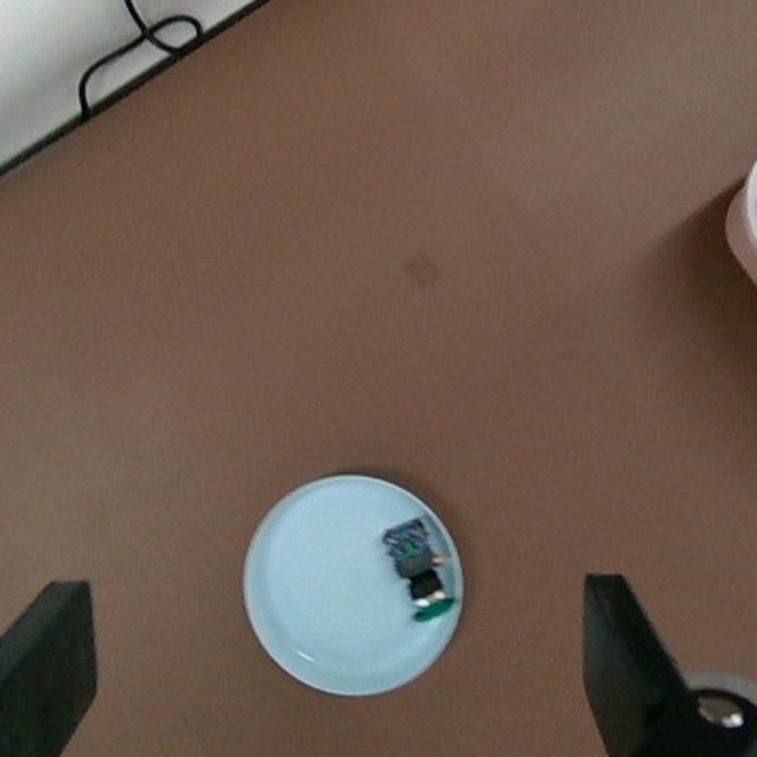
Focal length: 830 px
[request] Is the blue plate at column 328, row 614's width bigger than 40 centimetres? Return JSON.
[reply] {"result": false}
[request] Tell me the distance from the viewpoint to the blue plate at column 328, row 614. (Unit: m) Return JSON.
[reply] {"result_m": 0.714}
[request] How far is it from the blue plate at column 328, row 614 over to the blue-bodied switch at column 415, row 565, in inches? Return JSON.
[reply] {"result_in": 3.8}
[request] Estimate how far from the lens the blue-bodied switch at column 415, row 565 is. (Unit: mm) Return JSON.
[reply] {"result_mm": 683}
